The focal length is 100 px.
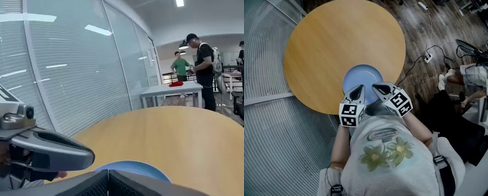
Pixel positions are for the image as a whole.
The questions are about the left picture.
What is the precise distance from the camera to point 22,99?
45.6cm

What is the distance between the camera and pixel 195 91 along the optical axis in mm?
1476

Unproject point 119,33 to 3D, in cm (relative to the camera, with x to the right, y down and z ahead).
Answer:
(-1.5, -106.2, 161.3)

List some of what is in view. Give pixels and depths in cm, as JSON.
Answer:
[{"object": "plate", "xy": [136, 168], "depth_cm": 26.3}]

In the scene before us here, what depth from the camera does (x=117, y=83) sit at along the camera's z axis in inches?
52.76

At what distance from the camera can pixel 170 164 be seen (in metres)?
0.274

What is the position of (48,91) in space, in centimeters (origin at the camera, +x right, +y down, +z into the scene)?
(-49.6, -6.0, 60.7)

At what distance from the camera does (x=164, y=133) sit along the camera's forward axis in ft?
1.536

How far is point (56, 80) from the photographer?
0.673 metres

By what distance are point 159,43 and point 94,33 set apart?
3847 millimetres

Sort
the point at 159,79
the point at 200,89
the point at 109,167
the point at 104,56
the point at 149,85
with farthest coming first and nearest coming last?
1. the point at 159,79
2. the point at 149,85
3. the point at 200,89
4. the point at 104,56
5. the point at 109,167

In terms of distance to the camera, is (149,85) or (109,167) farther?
(149,85)

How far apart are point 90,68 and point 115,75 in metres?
0.410

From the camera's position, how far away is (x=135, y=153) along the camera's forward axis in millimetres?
364

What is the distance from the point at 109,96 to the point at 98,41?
25.66 inches

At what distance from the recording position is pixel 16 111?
3.78 inches

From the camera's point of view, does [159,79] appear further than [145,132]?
Yes

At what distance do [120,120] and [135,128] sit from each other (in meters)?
0.218
